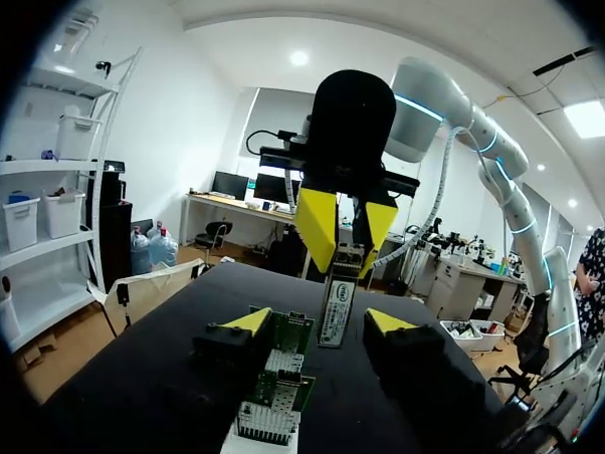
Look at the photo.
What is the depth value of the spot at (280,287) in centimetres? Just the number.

57

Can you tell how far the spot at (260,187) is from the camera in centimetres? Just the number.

280

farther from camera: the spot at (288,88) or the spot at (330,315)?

spot at (288,88)

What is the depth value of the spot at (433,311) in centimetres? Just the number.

166

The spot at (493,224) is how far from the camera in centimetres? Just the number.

212

